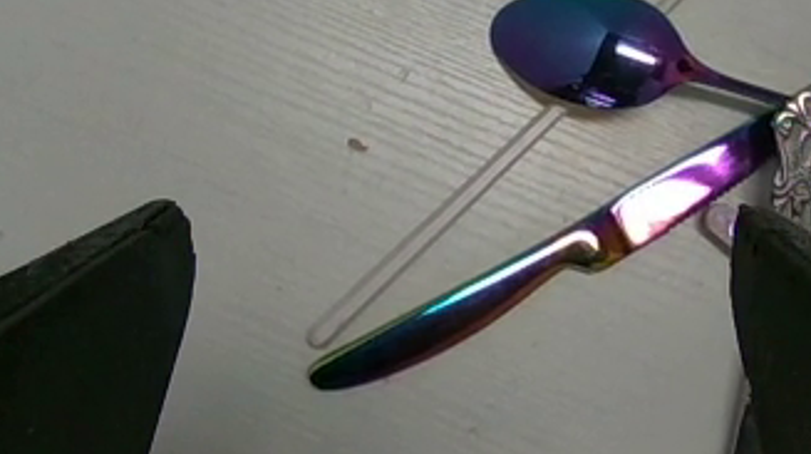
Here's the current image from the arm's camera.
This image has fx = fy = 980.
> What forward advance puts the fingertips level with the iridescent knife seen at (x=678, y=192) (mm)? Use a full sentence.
The remaining forward travel before the fingers are even with the iridescent knife seen at (x=678, y=192) is 119 mm.
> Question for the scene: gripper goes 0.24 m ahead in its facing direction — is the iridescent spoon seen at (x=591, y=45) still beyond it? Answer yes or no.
No.
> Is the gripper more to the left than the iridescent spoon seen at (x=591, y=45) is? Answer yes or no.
Yes.
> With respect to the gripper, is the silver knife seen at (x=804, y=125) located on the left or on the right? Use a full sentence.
Relative to the gripper, the silver knife seen at (x=804, y=125) is on the right.
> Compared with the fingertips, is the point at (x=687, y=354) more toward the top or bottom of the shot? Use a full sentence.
The point at (x=687, y=354) is nearer the bottom of the shot than the fingertips.
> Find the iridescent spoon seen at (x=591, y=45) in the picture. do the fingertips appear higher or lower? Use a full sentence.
In the picture, the fingertips appear lower than the iridescent spoon seen at (x=591, y=45).
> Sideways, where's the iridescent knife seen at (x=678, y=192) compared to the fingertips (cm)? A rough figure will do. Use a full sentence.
The lateral shift required before the jaws line up with the iridescent knife seen at (x=678, y=192) is 7 cm right.
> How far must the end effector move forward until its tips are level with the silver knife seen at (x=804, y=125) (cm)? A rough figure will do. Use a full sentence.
Counting only the direction the gripper points, the silver knife seen at (x=804, y=125) is ahead of the jaw tips by 14 cm.
